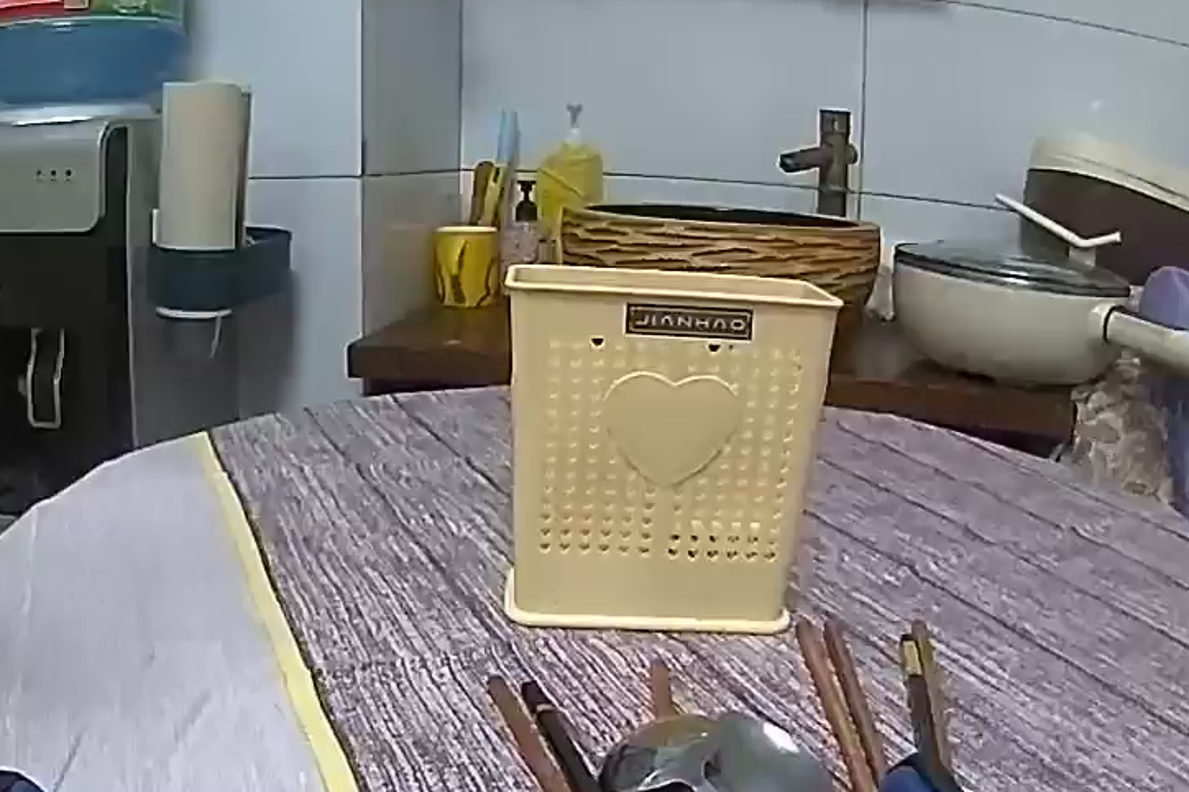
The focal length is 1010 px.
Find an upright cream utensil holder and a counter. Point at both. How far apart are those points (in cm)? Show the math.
Upright cream utensil holder: at (670, 447), depth ≈ 42.2 cm
Counter: at (1115, 694), depth ≈ 37.9 cm
Difference in the image plane ≈ 23.4 cm
Depth difference = 42.2 − 37.9 = 4.3 cm
Distance = √(difference in the image plane² + depth difference²) = √(23.4² + 4.3²) = 23.8 cm
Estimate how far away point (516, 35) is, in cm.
138.5
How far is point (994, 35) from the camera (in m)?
1.201
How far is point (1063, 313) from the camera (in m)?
0.880
